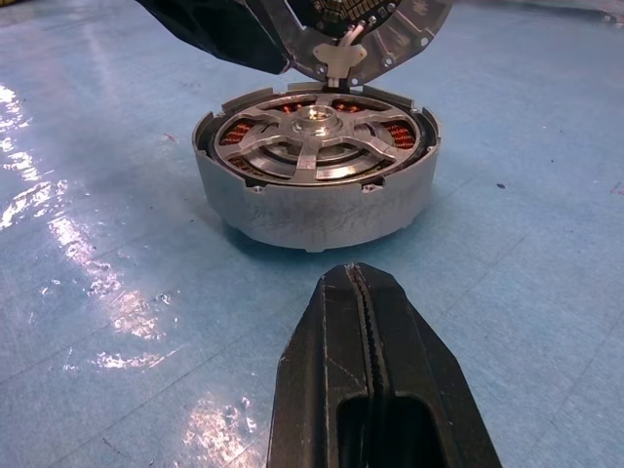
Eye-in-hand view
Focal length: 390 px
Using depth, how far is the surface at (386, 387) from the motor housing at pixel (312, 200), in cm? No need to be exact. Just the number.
7
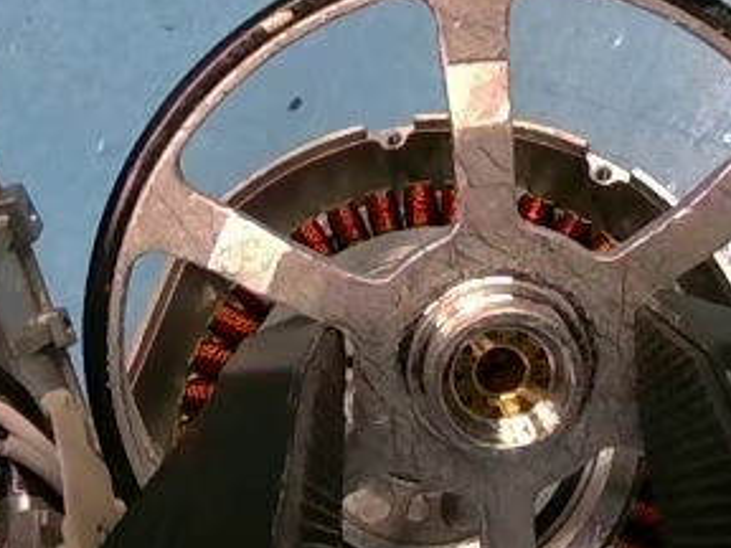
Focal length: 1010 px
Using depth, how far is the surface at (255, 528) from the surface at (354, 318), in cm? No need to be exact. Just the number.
3
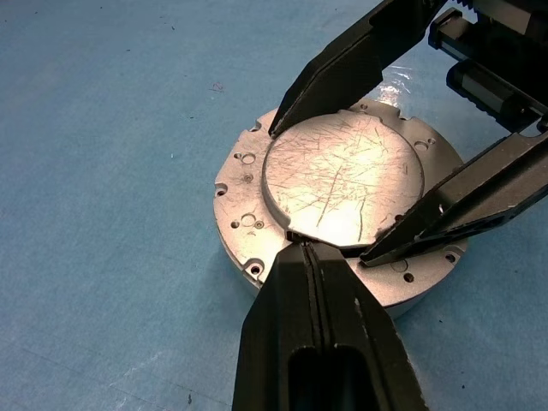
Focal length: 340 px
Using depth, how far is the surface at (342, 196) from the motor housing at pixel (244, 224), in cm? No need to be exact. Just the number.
3
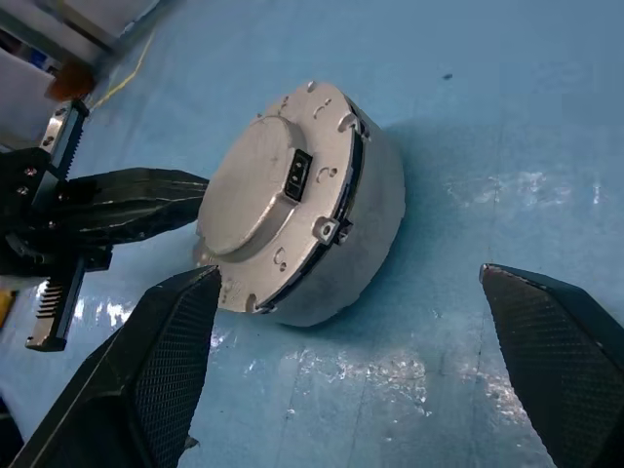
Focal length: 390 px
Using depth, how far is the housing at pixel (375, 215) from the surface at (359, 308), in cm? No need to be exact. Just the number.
5
